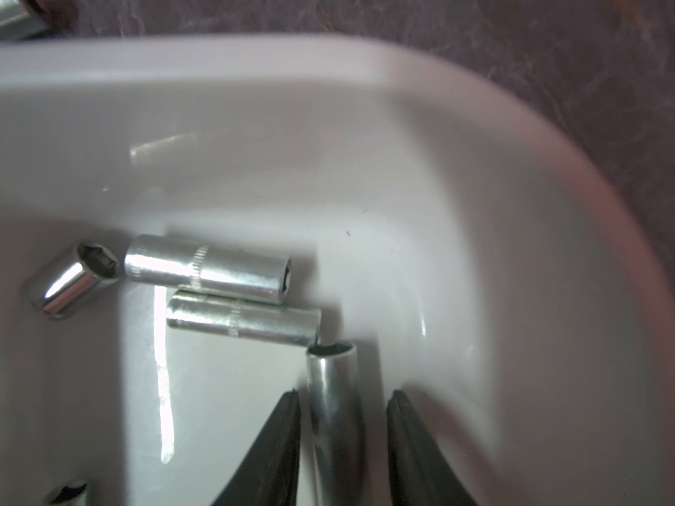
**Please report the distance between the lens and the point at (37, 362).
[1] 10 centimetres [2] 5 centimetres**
1

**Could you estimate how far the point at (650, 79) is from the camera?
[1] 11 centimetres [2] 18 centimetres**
1

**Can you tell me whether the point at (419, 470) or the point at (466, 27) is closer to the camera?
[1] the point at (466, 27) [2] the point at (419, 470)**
2

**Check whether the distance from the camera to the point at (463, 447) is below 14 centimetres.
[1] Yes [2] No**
1

